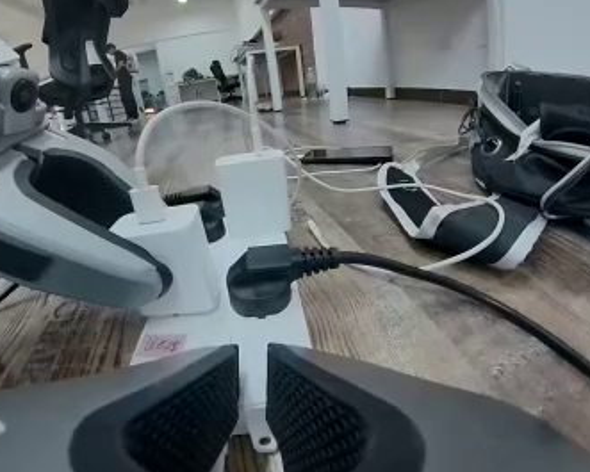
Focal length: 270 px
> how about the black plug at pixel (x=259, y=278), is it farther than 6.4 cm from the camera
True or false?
true
> Which is the closer of the two, the surface at (x=323, y=317) or the surface at (x=428, y=65)?
surface at (x=323, y=317)
> Say the depth of the surface at (x=82, y=86). [cm] Number only.
110.7
> Depth of the surface at (x=368, y=376) from the viewer (cm)? Number only.
8.8
> Give the depth of the surface at (x=193, y=65) relative to the camera. [cm] Number only.
521.0
> If you stretched a string from the surface at (x=428, y=65) straight to the black plug at pixel (x=259, y=278), how long would it be (cm)? Number only.
200.9
